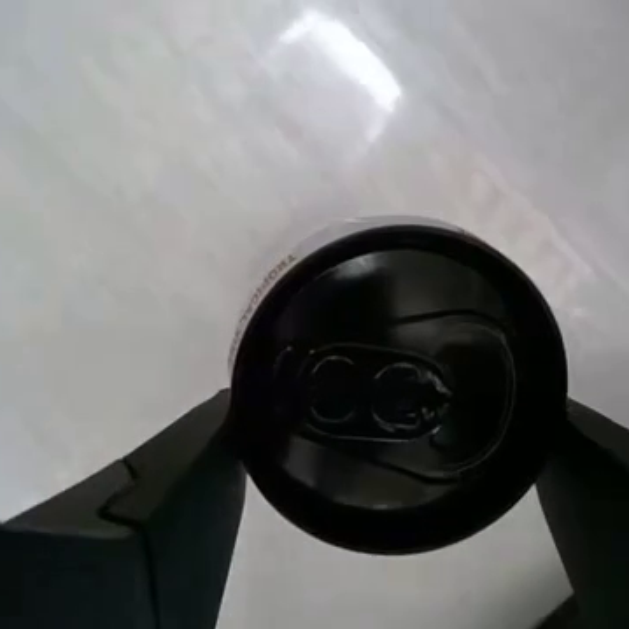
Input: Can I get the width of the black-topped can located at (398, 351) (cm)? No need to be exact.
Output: I'd put it at 5 cm.
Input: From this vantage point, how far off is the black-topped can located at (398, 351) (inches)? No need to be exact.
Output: I'd say 4 in.
